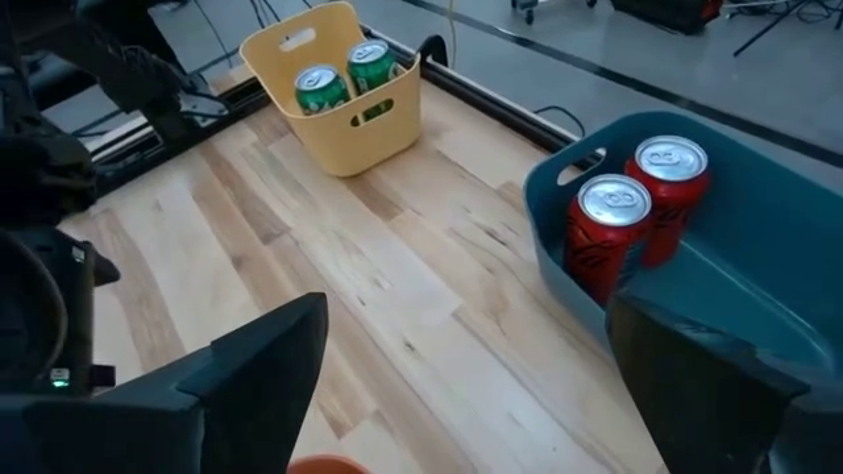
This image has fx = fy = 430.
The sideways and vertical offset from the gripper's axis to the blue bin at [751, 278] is 295 millimetres to the right and 120 millimetres down.
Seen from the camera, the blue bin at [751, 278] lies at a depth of 404 millimetres.
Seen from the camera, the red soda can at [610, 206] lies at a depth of 342 millimetres.
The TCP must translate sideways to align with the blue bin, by 295 millimetres to the right.
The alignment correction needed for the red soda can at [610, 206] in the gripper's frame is 133 millimetres to the right and 39 millimetres down.
